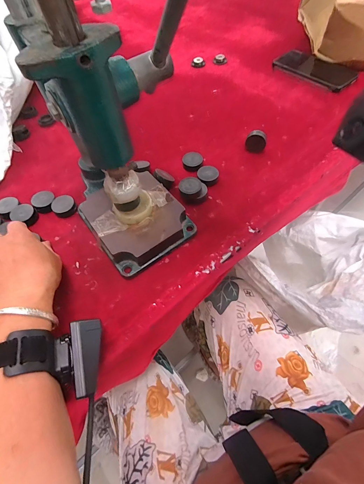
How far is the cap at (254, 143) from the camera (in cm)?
41.4
